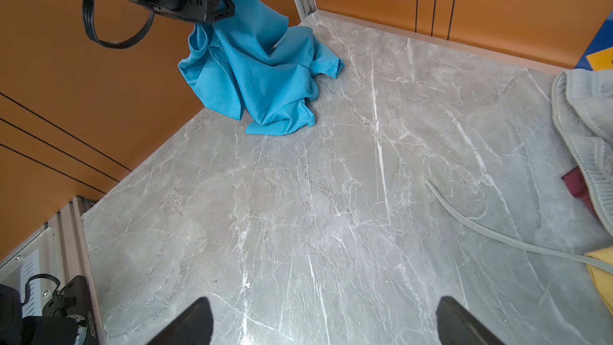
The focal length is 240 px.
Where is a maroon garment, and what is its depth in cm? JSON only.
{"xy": [574, 179], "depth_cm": 26.9}
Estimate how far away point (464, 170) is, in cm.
31.6
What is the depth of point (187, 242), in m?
0.385
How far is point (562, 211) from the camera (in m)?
0.263
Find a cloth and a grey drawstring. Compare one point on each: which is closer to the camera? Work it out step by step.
Cloth: at (251, 64), depth ≈ 38.1 cm
Grey drawstring: at (469, 223), depth ≈ 28.1 cm
Depths: 28.1 < 38.1
Closer to the camera: grey drawstring
